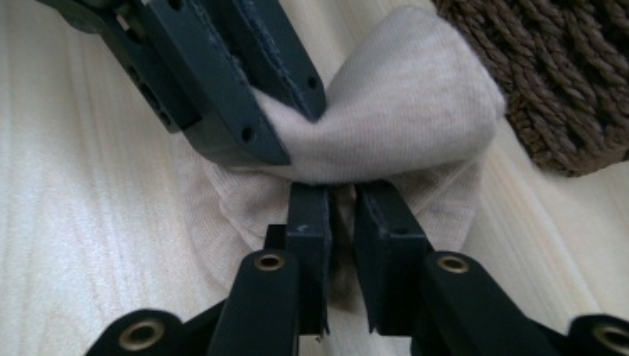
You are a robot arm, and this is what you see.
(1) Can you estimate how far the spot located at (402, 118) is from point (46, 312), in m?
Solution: 0.109 metres.
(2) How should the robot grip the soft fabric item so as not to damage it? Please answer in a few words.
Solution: Gently, without pulling or stretching it.
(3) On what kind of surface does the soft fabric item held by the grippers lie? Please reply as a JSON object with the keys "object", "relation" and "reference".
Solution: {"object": "soft fabric item", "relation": "on", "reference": "light wood-grain surface"}
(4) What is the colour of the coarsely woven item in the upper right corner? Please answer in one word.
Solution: Brown
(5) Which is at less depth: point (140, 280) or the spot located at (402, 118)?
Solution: The spot located at (402, 118).
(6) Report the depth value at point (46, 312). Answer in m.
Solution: 0.100 metres.
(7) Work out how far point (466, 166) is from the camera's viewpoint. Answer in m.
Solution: 0.083 metres.
